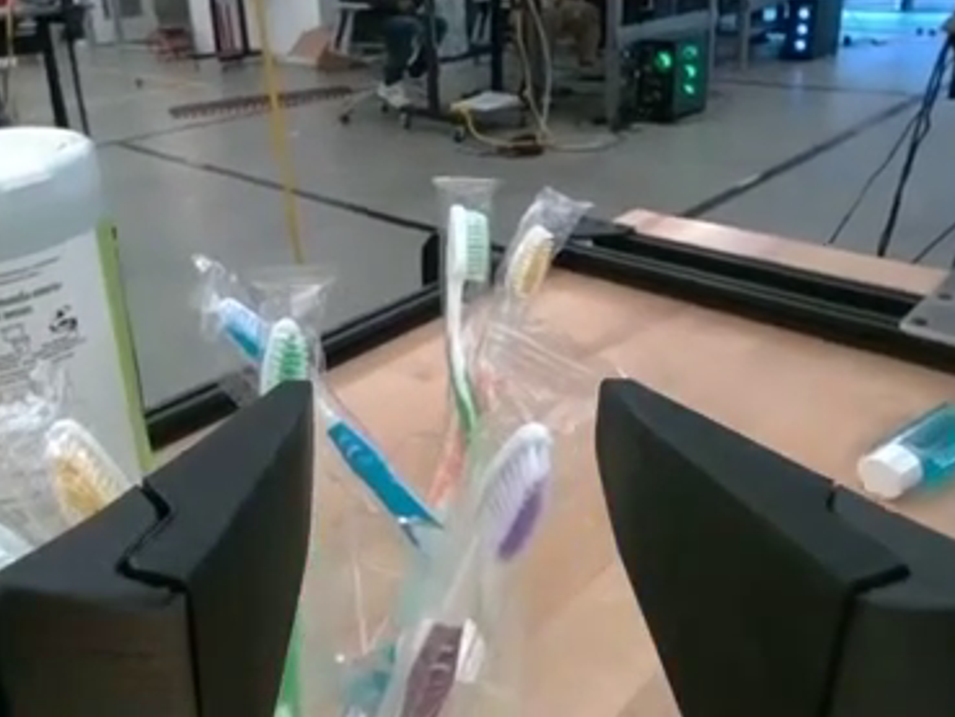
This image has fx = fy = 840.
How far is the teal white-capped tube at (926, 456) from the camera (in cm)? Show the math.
Real span: about 3.2 cm
Endpoints: (907, 425), (942, 480)
Span in pixels = sqrt((942 - 907)^2 + (480 - 425)^2) = 65 px
Depth = focal length * real span / span in pixels = 840 * 3.2 / 65 = 41.4 cm
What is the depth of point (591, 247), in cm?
73.3
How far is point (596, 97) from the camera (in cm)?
495.9
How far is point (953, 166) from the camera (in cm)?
359.4
